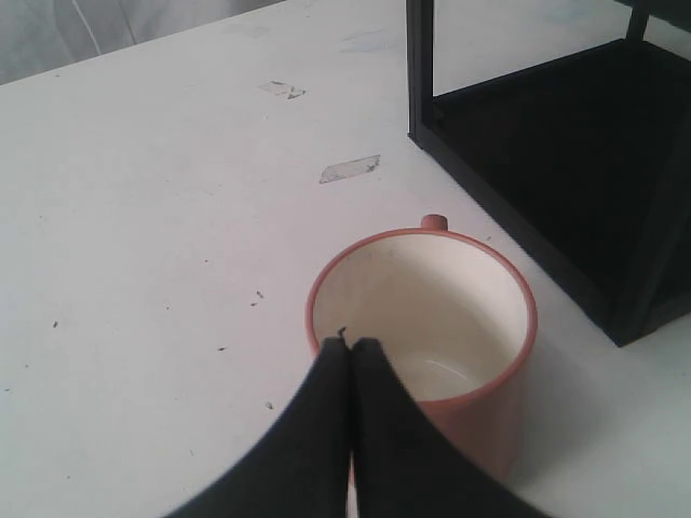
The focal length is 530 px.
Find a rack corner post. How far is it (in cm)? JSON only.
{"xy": [420, 64], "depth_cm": 38.4}
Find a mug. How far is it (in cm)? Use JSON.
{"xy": [475, 323], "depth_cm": 22.8}
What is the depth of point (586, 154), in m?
0.371
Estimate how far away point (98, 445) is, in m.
0.259
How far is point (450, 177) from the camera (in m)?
0.391
